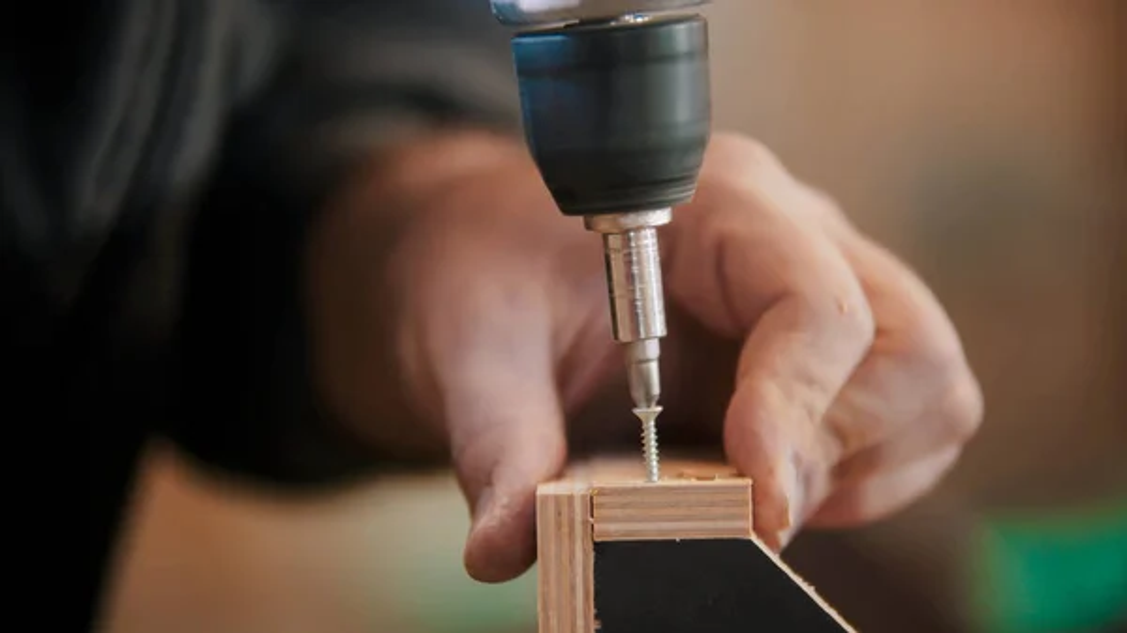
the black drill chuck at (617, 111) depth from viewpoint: 38 cm
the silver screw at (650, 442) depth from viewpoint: 41 cm
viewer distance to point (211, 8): 49 cm
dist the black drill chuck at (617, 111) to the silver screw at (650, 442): 8 cm
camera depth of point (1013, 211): 47 cm
